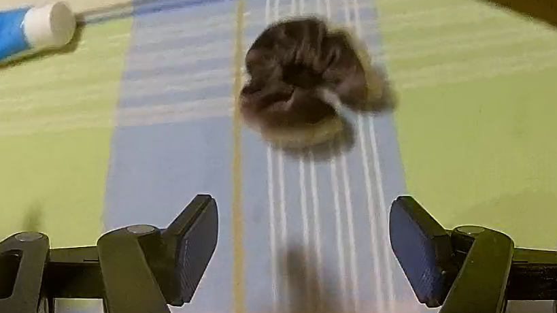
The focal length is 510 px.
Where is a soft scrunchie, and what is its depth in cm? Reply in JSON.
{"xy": [302, 64], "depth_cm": 22.3}
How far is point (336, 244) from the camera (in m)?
0.214
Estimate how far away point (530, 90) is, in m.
0.233
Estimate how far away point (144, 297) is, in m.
0.072
